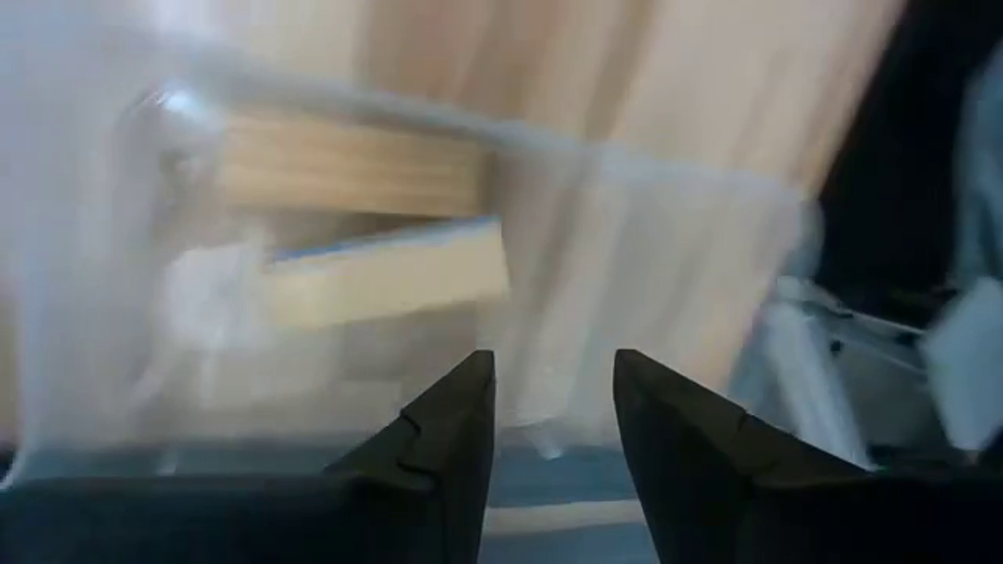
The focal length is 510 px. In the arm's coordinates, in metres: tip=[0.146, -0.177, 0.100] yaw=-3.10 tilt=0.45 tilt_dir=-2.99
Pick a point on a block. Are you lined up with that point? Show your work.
Block: at (304, 162)
Going straight down, the gripper lands at: (425, 272)
Gap right in the image ≈ -0.039 m
Gap up in the image ≈ 0.042 m
Image right, in the arm's axes = (cos(yaw), sin(yaw)) = (cos(-3.10), sin(-3.10)) = (-0.999, -0.042)
Image up, in the arm's axes = (-sin(yaw), cos(yaw)) = (0.042, -0.999)
Move = gap right · image right + gap up · image up = -0.039 · (-0.999, -0.042) + 0.042 · (0.042, -0.999) = (0.041, -0.040) m
Target = tip + move = (0.146, -0.177) + (0.041, -0.040) = (0.187, -0.217) m
Distance to move = √(0.041² + (-0.040)²) = 0.057 m
Lined up (within 0.02 m)? 0.057 ≥ 0.02, so no
